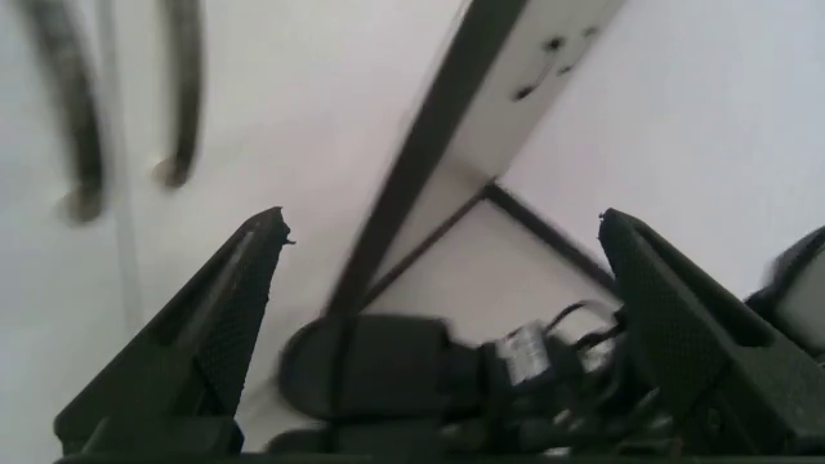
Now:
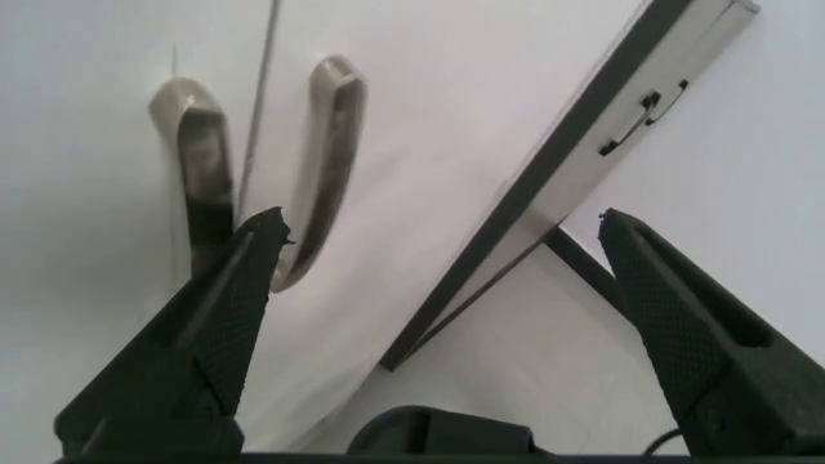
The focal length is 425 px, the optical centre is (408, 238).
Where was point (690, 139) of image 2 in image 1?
[606, 85]
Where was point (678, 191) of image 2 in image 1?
[601, 135]
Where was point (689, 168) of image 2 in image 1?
[608, 112]
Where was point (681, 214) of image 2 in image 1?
[605, 156]
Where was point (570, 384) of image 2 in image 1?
[519, 324]
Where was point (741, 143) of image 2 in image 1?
[650, 85]
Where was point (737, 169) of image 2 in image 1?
[649, 109]
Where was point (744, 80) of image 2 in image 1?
[647, 25]
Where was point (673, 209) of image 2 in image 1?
[598, 152]
